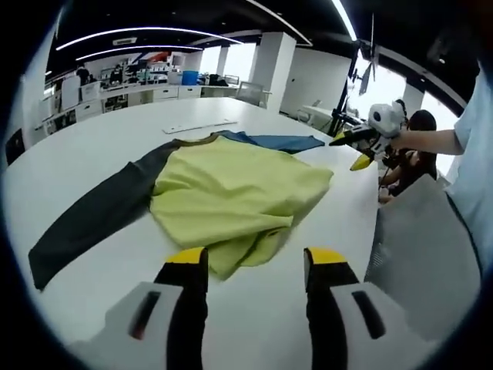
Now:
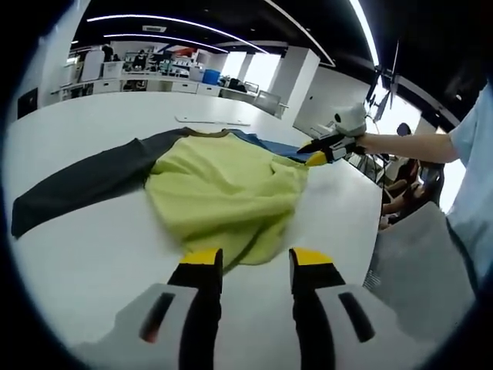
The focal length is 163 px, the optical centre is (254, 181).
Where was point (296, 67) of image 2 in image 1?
[273, 52]
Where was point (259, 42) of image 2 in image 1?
[232, 34]
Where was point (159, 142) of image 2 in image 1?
[152, 160]
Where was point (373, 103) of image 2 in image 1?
[356, 77]
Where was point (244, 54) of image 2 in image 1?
[219, 48]
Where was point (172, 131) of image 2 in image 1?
[162, 146]
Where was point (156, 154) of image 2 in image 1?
[154, 174]
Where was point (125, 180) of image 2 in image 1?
[130, 208]
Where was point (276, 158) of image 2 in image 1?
[269, 153]
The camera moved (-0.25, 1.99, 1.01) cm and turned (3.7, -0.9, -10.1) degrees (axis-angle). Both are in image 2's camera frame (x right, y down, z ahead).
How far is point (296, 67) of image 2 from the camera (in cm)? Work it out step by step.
Match in image 1: (273, 52)
Lens distortion: too large to triangulate
Depth ≈ 343.3 cm
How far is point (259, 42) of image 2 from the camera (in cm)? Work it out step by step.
Match in image 1: (232, 34)
Lens distortion: too large to triangulate
Depth ≈ 388.5 cm
